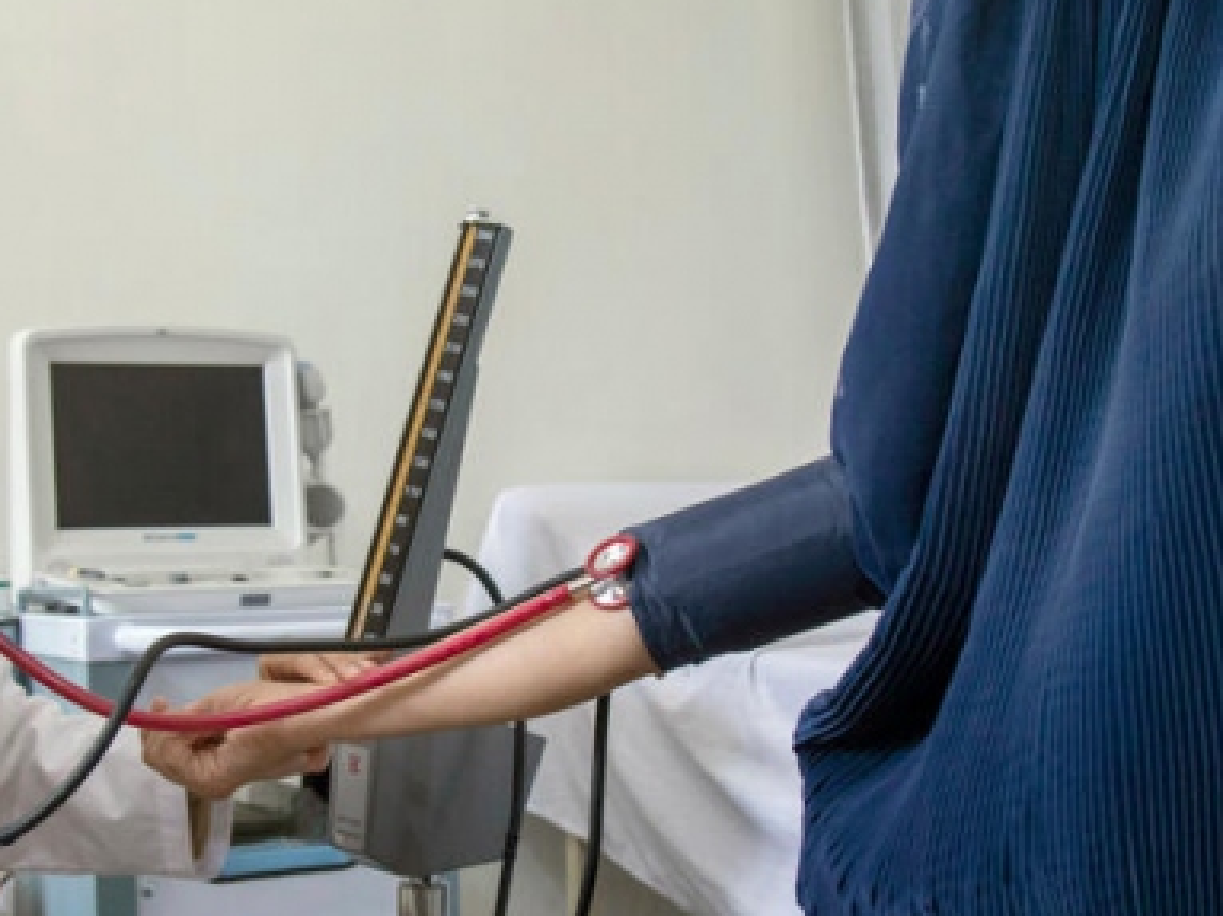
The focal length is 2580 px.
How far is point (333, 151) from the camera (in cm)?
302.2
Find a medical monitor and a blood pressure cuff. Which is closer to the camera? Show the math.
Medical monitor: pixel (154, 451), depth: about 260.3 cm
Blood pressure cuff: pixel (748, 566), depth: about 130.9 cm
Depths: 130.9 < 260.3
Closer to the camera: blood pressure cuff
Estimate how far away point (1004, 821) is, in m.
1.05
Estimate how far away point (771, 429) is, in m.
3.25
